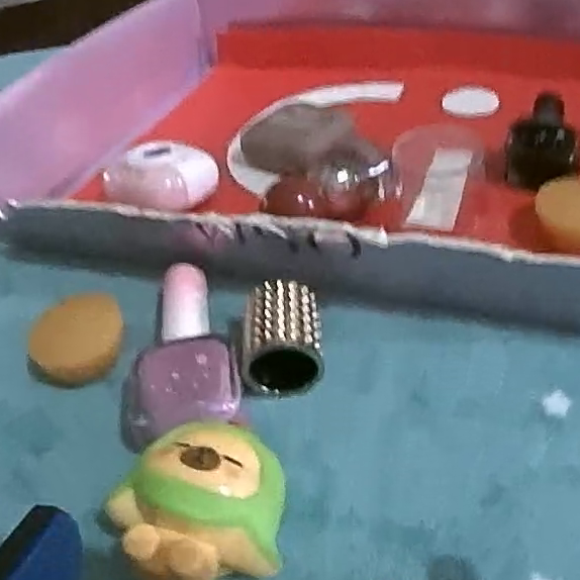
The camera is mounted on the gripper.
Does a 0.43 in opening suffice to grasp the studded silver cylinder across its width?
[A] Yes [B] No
[B] No

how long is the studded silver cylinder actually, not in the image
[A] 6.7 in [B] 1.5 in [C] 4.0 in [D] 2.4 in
[B] 1.5 in

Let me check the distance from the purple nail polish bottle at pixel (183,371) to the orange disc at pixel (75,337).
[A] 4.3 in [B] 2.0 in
[B] 2.0 in

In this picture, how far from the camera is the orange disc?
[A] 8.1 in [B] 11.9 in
[A] 8.1 in

